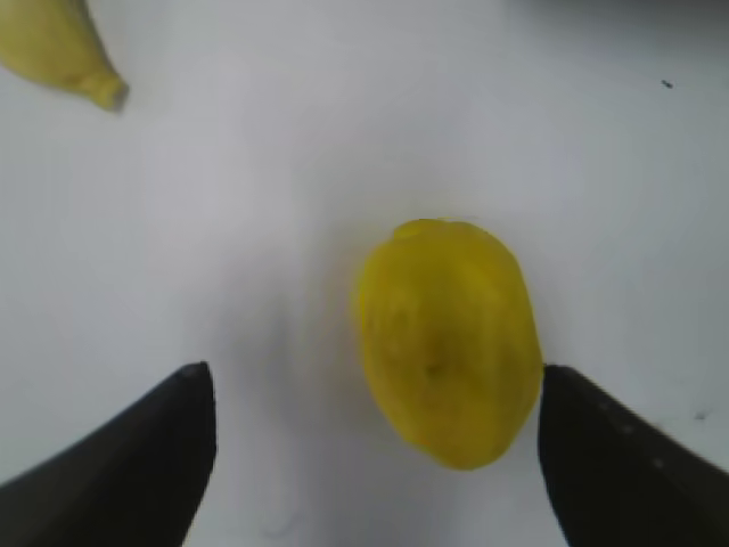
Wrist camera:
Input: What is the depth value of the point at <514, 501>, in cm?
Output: 22.1 cm.
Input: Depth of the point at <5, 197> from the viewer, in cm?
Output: 19.8 cm.
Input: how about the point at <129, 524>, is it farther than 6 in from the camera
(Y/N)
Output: N.
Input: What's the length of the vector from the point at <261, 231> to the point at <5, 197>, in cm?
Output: 9.0 cm.
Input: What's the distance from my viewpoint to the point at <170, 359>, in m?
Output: 0.209 m.
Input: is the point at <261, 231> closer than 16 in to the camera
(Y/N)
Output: Y.
